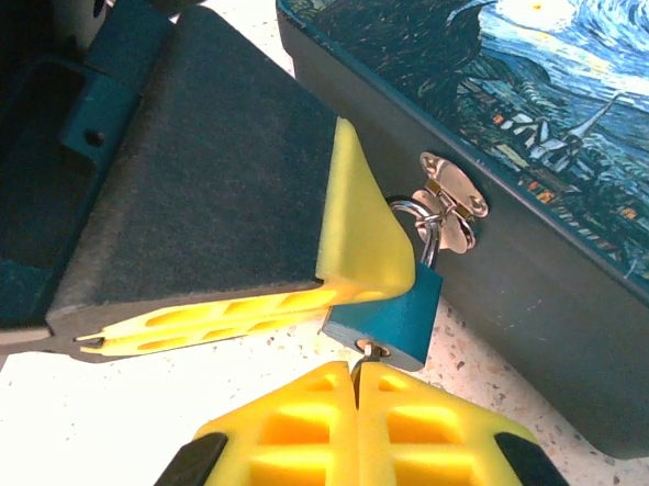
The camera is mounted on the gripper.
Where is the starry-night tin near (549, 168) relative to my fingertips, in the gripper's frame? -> Right by 4.6 centimeters / up by 3.9 centimeters / forward by 3.2 centimeters
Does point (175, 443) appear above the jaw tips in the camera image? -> No
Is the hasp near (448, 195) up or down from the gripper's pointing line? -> Up
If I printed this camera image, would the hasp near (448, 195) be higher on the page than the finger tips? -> Yes
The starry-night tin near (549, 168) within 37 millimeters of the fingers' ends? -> No
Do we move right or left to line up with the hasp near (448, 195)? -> Right
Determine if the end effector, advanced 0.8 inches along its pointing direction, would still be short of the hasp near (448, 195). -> Yes
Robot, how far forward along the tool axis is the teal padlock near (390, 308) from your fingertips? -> ~1.1 centimeters
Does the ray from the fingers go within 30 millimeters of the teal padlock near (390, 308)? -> Yes
